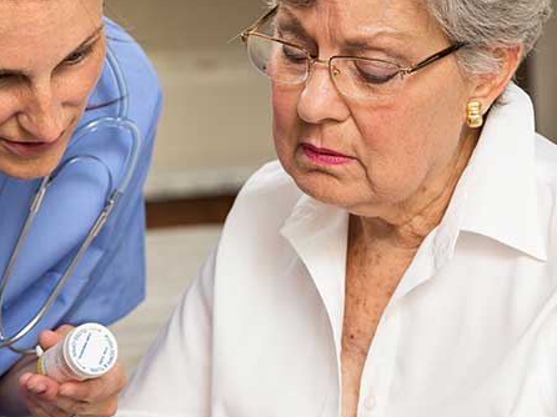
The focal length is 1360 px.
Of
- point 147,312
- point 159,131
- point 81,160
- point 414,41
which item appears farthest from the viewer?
point 159,131

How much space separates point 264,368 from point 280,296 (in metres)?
0.09

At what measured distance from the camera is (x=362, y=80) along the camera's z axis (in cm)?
140

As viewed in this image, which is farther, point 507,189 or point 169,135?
point 169,135

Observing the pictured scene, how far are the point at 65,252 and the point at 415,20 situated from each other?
0.61 metres

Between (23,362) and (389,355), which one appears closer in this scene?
(389,355)

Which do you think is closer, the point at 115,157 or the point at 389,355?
the point at 389,355

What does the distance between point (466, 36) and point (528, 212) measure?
0.20 m

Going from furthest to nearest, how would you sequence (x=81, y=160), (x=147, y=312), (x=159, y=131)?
(x=159, y=131)
(x=147, y=312)
(x=81, y=160)

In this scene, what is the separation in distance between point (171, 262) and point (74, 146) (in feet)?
2.95

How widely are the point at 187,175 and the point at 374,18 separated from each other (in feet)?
7.98

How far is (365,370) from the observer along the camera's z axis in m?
1.48

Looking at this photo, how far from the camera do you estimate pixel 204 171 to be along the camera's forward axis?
12.6 feet

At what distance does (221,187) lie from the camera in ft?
12.5

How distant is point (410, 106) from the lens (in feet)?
4.63

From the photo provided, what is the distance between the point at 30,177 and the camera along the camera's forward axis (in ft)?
4.96

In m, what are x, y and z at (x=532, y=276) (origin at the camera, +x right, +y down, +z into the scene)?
(0.27, 0.07, 1.42)

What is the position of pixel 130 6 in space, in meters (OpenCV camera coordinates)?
(-0.46, -0.62, 4.17)

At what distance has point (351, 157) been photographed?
1.43 meters

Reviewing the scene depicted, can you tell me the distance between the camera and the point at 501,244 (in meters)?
1.46

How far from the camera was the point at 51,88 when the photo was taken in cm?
142

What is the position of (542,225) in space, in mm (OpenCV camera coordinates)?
(278, 18, 1434)

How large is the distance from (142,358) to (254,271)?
7.7 inches
